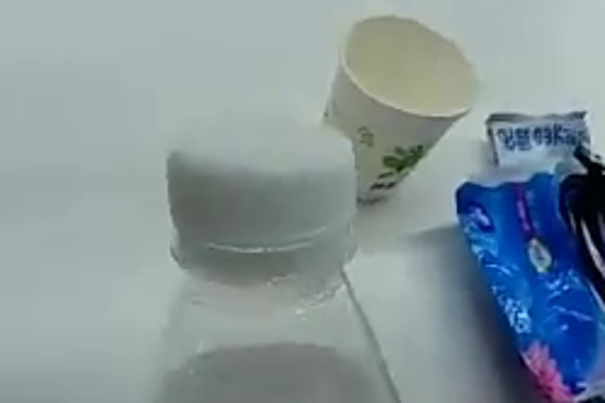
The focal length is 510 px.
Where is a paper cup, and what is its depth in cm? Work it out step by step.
Position in the image: (406, 81)
Endpoints: (340, 59), (433, 145)
Apparent size = √((433 − 340)² + (145 − 59)²) = 127 px
Actual size ≈ 5.8 cm
Depth = focal length × actual size ÷ apparent size = 510 × 5.8 ÷ 127 = 23.3 cm
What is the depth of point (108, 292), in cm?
22.5
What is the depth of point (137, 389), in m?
0.21
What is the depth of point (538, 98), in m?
0.37
